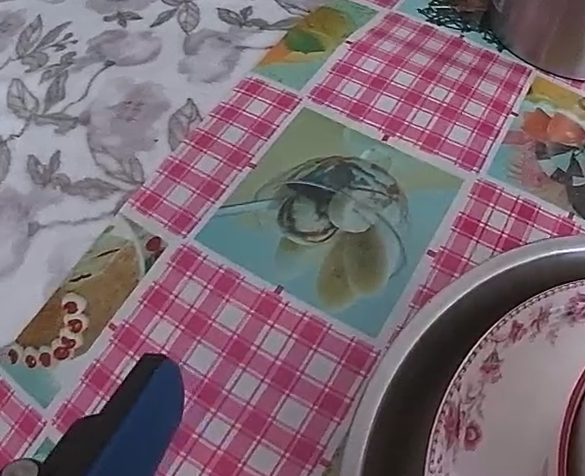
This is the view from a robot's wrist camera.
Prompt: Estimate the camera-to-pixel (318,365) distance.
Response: 258 millimetres

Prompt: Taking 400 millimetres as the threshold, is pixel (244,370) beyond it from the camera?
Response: no

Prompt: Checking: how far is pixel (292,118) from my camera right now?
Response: 340 millimetres

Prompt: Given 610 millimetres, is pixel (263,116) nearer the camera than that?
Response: yes

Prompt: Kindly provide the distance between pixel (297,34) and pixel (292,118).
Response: 84 millimetres

